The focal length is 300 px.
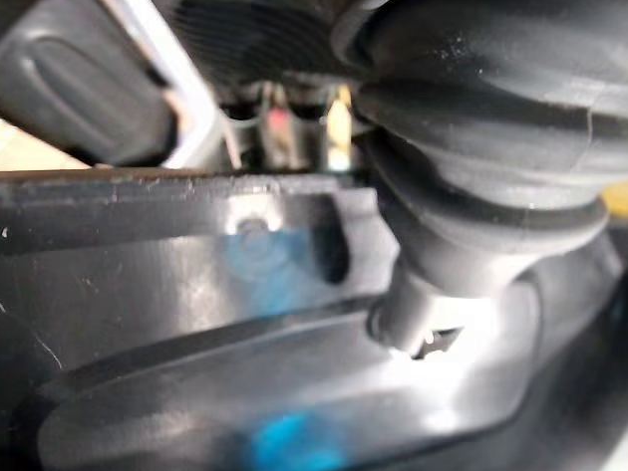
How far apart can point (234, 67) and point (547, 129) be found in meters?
0.092

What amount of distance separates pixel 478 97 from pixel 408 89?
1.4 centimetres

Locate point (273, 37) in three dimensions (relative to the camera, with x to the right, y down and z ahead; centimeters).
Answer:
(-1.0, -5.2, 8.2)

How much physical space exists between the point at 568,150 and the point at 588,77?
1.5 centimetres

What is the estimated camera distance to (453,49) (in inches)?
2.15

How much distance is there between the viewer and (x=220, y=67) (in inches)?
3.94

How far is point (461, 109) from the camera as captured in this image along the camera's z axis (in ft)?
0.202

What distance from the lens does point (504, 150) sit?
0.212ft

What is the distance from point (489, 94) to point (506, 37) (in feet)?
0.036

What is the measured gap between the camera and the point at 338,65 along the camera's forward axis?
75 mm

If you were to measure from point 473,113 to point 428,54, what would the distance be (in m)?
0.015

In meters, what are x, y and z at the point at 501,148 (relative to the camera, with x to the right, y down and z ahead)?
(0.040, -0.018, 0.064)

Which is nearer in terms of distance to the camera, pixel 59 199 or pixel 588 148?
pixel 588 148

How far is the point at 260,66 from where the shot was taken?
0.342ft

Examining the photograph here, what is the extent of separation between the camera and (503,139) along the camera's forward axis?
0.064 metres

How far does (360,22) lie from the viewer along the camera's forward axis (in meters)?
0.055

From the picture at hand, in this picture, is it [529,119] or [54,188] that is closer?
[529,119]

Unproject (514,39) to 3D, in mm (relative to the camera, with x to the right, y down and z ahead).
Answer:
(41, -40, 62)

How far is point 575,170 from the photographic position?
69mm

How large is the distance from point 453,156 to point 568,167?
28 mm
